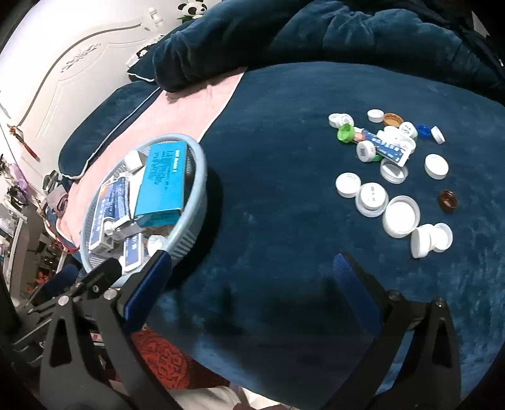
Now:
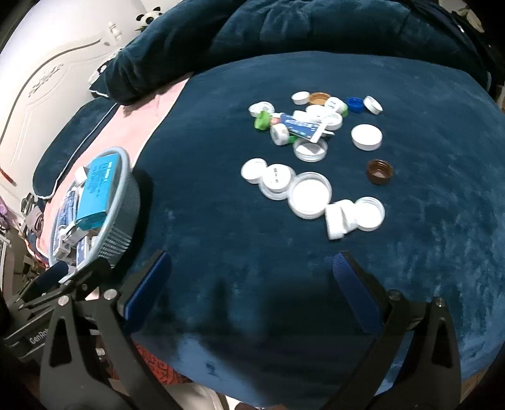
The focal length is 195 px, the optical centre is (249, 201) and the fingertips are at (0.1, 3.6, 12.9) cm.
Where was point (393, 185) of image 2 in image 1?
[456, 213]
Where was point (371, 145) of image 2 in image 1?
[441, 175]
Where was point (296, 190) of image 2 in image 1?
[389, 209]
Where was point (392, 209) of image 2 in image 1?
[454, 234]
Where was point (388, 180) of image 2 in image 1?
[453, 209]
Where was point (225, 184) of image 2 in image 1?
[314, 194]
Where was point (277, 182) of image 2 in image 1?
[374, 200]
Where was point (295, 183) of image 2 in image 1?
[389, 203]
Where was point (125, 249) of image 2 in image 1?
[187, 252]
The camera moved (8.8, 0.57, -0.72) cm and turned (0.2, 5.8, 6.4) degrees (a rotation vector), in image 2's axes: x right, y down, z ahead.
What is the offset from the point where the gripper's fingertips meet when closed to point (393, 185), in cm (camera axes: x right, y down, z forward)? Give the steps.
In image 1: (456, 213)
Lens distortion: too large to triangulate
Estimated depth ≈ 16.9 cm
Right of the camera ≈ 15.7 cm
Down from the camera ≈ -1.7 cm
Offset = (right, down, depth) - fingertips = (15.7, -1.7, 16.9) - (0.1, 3.6, 12.9) = (15.6, -5.3, 4.0) cm
Between the fingers? no
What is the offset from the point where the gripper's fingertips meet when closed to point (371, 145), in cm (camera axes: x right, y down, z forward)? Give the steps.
In image 1: (441, 175)
Lens distortion: too large to triangulate
Estimated depth ≈ 19.6 cm
Right of the camera ≈ 14.9 cm
Down from the camera ≈ -6.8 cm
Offset = (right, down, depth) - fingertips = (14.9, -6.8, 19.6) - (0.1, 3.6, 12.9) = (14.8, -10.4, 6.7) cm
Between the fingers? no
